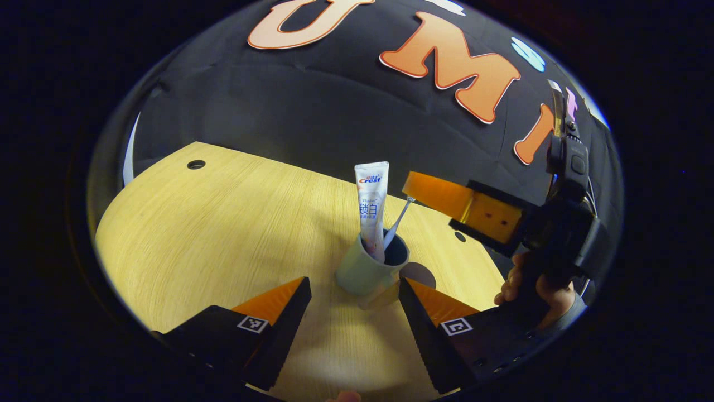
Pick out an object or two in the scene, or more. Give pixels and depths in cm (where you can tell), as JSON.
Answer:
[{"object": "upright toothpaste", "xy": [372, 209], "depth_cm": 20.7}, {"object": "wooden table", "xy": [223, 234]}]

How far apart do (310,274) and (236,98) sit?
538 millimetres

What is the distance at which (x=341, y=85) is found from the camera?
34.5cm

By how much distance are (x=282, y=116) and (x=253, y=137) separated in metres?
0.114

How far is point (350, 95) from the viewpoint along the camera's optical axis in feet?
1.190

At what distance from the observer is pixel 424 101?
0.369 metres

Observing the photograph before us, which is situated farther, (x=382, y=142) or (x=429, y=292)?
(x=382, y=142)

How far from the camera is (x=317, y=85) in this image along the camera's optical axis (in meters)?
0.340

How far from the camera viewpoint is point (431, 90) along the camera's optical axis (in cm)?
34.5

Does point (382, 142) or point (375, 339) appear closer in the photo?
point (375, 339)

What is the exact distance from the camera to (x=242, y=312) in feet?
0.238

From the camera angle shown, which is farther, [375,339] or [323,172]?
[323,172]

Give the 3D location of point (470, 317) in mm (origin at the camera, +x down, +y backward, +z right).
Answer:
(71, -64, 63)

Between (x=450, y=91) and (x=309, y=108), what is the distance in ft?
1.255

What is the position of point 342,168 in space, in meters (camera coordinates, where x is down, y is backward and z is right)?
(-0.118, -0.499, -0.039)

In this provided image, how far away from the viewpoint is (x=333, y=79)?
332 mm

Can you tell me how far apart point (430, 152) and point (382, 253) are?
15.28 inches

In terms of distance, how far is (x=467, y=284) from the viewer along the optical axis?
1.133 feet
